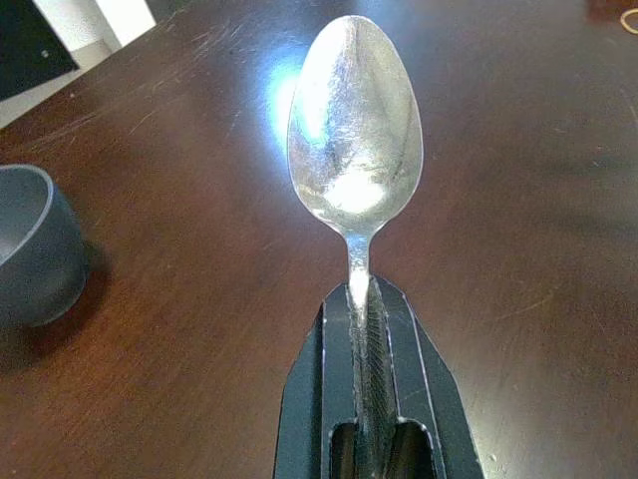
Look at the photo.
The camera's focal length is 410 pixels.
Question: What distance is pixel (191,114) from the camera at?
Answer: 0.343 m

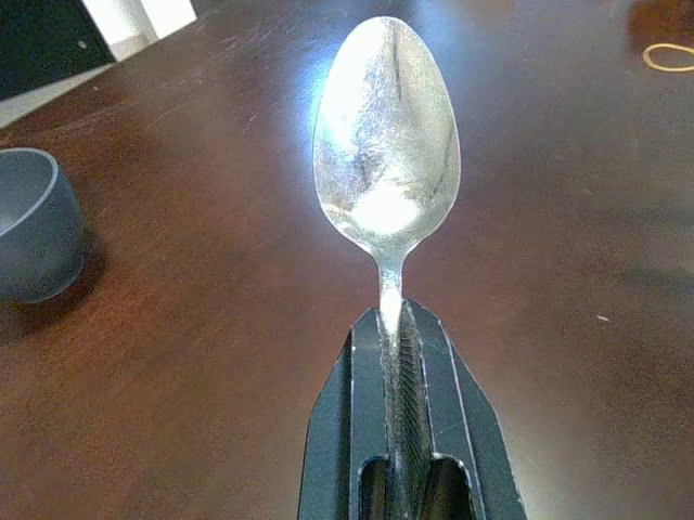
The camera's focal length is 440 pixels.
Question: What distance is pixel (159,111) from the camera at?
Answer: 0.360 m

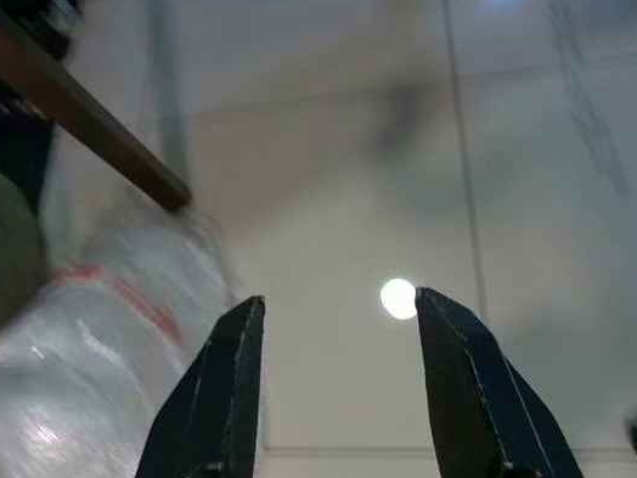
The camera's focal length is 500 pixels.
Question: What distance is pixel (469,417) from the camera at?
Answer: 0.079 m

